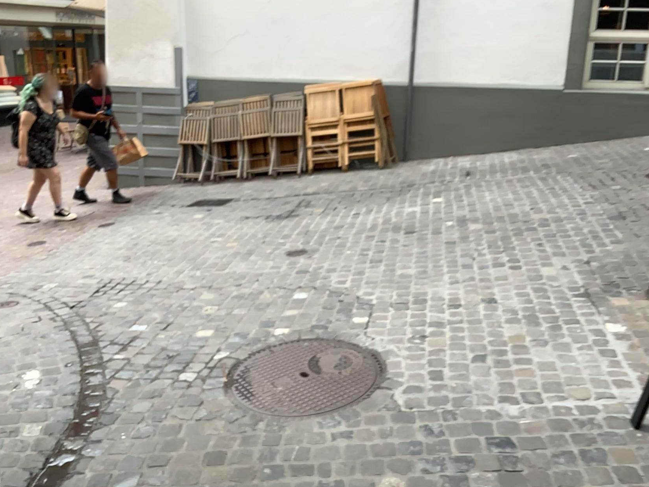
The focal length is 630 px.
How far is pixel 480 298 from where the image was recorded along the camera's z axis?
11.6 ft

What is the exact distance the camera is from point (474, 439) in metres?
2.32

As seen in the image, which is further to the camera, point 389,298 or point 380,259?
point 380,259

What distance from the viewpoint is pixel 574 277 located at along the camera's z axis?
3.67 metres

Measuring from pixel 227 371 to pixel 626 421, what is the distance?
1710 mm

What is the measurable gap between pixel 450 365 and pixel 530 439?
0.60 metres

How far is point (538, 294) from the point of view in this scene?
3.50 metres

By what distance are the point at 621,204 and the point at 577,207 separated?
0.32m

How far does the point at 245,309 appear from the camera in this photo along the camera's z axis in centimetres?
372

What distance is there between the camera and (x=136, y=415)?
8.75 ft

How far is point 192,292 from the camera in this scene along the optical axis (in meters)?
4.09

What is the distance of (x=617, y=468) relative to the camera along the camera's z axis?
2115mm

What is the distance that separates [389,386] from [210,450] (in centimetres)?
81

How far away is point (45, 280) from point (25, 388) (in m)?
1.86

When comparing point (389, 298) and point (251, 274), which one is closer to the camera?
point (389, 298)

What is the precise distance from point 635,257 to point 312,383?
2265 mm

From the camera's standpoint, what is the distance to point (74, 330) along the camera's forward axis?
3561mm

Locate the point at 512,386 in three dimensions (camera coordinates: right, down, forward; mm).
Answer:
(787, 598, 2640)

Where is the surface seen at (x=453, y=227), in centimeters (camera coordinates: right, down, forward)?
(97, -12, 475)

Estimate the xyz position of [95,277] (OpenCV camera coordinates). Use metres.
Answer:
(-1.65, 0.25, 4.55)
